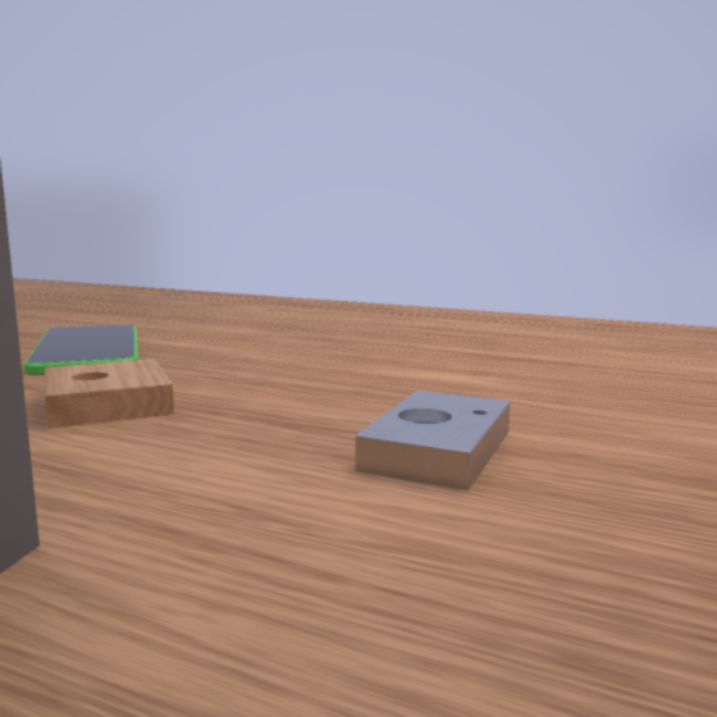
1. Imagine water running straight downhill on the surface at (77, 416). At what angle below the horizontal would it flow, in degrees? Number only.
90
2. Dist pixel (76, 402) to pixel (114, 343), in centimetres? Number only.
17.4
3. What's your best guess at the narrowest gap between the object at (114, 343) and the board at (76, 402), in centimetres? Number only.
4.9
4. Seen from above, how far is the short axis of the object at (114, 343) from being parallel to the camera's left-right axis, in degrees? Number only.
18
